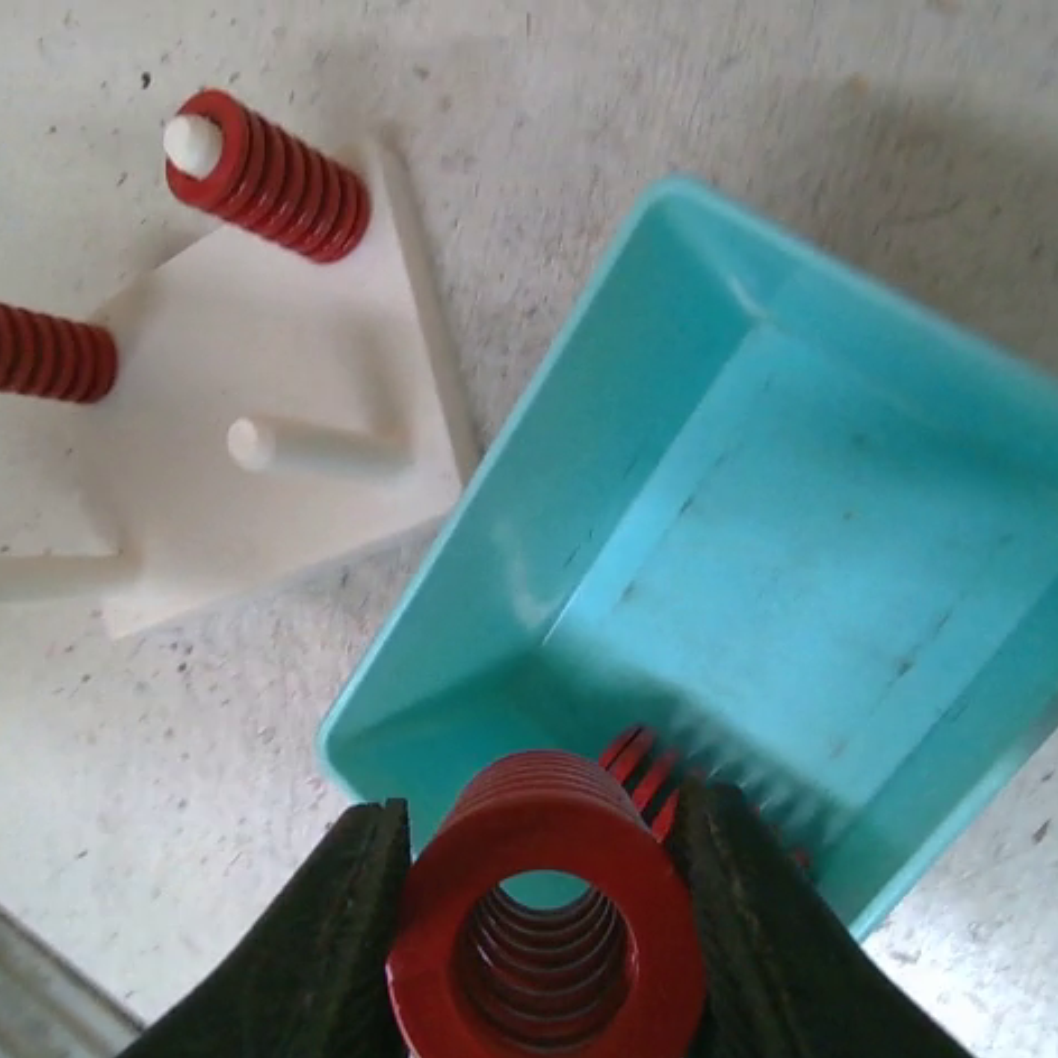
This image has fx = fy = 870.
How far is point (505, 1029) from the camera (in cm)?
8.5
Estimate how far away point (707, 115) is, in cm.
22.6
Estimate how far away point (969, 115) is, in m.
0.198
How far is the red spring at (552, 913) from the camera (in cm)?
8.4
